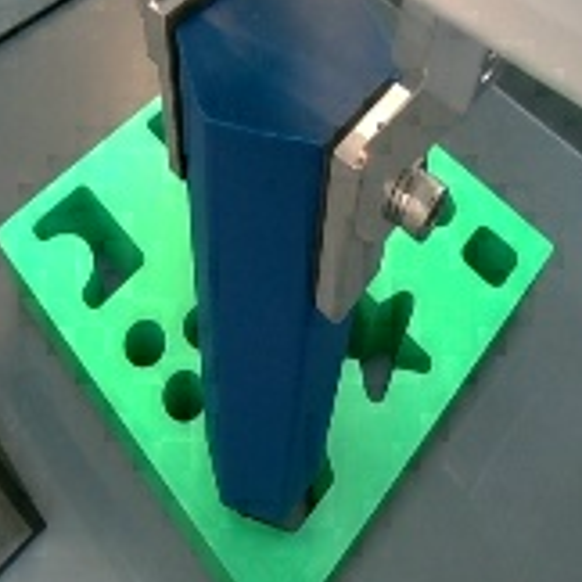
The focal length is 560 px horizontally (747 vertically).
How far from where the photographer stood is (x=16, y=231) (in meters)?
0.310

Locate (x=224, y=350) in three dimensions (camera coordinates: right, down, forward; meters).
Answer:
(-0.019, 0.013, 0.161)

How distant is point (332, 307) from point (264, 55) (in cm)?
4.7

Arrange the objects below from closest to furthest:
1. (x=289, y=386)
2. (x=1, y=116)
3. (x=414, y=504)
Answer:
(x=289, y=386), (x=414, y=504), (x=1, y=116)

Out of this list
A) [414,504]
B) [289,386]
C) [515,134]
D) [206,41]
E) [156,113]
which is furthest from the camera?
[515,134]

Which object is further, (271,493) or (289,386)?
(271,493)

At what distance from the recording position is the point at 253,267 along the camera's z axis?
0.454ft

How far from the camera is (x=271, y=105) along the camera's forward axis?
117 mm

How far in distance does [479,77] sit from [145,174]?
0.272 metres

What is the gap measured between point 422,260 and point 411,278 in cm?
1.2

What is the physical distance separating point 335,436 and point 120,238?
156 millimetres

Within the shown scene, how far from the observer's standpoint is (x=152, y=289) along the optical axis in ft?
0.988

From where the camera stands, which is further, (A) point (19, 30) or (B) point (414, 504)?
(A) point (19, 30)

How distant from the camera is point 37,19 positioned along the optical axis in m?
0.467

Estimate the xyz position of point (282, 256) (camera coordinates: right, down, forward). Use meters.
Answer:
(-0.002, -0.006, 0.135)

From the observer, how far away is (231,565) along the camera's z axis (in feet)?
0.795

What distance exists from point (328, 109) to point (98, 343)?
0.204 m

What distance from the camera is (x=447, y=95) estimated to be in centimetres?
9.7

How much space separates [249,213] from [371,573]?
0.707 ft

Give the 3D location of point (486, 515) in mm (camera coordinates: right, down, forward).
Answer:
(107, 93, 315)

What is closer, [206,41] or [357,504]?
[206,41]

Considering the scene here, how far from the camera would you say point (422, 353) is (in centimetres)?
30.2

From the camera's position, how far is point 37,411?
0.316 meters
